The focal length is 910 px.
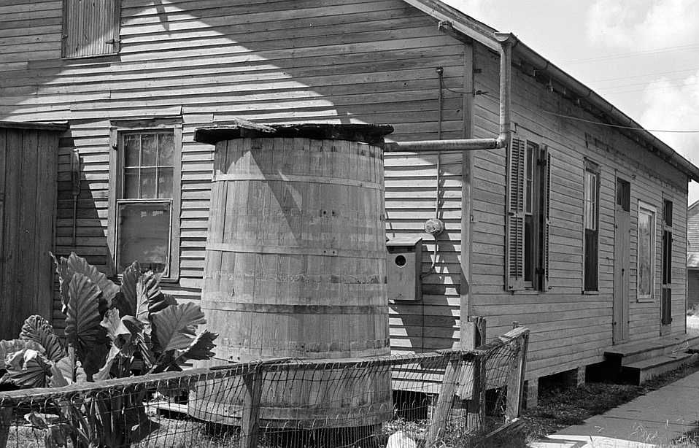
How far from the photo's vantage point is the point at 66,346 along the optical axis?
247 inches

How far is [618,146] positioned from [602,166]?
1033 mm

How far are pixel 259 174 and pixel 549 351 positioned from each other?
20.2 feet

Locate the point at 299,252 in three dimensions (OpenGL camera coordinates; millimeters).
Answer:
(-376, -217, -6832)

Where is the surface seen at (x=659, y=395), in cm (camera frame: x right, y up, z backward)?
(428, -237, -1252)

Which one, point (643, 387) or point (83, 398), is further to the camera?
point (643, 387)

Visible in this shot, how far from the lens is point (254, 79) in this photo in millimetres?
10469

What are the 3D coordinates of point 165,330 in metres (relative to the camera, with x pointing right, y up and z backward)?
(-1.17, -0.67, -5.75)

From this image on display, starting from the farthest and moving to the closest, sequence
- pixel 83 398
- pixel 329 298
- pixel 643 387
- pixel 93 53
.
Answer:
pixel 643 387, pixel 93 53, pixel 329 298, pixel 83 398

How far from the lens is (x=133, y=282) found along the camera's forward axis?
6.02 meters

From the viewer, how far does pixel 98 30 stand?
37.1 ft

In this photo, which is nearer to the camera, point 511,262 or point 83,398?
point 83,398

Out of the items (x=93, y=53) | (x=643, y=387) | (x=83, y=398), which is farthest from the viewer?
(x=643, y=387)

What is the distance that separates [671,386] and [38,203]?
9430 mm

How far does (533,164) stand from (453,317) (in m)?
3.02

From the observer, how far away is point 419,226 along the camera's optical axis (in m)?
9.55

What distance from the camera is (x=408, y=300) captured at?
9523mm

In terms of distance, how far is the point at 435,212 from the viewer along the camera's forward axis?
9.48m

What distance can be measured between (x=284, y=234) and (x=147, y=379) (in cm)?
219

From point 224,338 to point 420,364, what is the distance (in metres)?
1.63

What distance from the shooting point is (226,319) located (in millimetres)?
7000

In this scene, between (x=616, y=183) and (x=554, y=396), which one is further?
(x=616, y=183)

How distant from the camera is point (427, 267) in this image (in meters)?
9.52
